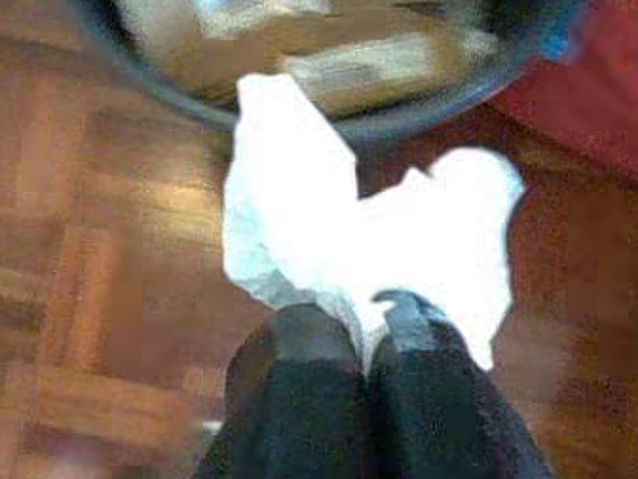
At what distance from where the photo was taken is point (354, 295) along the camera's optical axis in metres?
0.088

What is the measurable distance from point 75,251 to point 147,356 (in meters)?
0.109

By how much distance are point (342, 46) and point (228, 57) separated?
2.97 inches

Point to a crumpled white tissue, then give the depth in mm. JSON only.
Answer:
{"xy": [365, 232], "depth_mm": 99}

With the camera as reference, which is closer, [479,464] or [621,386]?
[479,464]

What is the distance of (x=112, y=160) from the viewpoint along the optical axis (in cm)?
65.8

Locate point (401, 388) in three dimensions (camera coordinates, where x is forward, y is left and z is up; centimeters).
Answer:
(6.8, -0.7, -1.4)

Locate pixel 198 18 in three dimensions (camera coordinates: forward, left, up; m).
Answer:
(0.498, 0.078, 0.141)

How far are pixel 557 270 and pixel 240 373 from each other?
60.1 cm

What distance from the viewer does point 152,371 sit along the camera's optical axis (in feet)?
2.098

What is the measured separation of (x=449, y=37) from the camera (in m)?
0.491

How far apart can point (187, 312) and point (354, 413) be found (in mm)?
591

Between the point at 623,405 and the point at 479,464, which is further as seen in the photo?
the point at 623,405

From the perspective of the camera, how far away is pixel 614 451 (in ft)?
2.041

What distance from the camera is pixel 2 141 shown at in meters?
0.663

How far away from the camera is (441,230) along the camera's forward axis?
4.35 inches

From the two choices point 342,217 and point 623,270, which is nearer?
point 342,217

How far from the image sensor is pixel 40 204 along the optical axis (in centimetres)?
65.7
